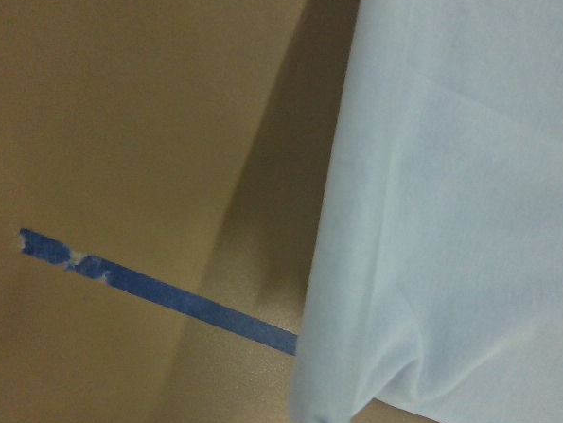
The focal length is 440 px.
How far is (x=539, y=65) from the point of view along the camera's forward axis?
18.0 cm

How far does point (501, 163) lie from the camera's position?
18.7 cm

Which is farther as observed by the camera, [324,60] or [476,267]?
[476,267]

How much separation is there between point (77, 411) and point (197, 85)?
0.488 ft

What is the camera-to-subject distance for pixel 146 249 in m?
0.179

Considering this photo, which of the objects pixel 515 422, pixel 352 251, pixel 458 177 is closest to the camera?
pixel 352 251

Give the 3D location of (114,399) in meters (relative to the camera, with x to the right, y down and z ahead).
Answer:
(-0.073, 0.083, 0.193)

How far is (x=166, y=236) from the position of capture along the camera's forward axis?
17.9 centimetres

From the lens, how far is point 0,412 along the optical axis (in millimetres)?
189

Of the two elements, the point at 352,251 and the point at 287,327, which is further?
the point at 287,327

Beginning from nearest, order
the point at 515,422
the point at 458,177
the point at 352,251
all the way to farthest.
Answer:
the point at 352,251, the point at 458,177, the point at 515,422

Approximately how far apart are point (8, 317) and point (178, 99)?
0.112m

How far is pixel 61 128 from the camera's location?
16.5 centimetres

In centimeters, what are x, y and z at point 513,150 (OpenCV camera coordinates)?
(9.9, -2.6, 18.7)

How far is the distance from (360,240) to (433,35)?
8.6cm

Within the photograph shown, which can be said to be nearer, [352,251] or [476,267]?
[352,251]

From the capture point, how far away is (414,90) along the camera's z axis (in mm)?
175

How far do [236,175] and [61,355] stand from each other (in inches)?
4.16

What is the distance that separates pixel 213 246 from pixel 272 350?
55 millimetres

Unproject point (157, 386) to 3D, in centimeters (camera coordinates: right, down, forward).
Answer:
(-5.5, 7.7, 19.4)

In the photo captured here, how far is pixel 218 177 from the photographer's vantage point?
0.576ft

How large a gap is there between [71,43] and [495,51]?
0.163 meters

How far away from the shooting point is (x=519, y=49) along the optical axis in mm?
178
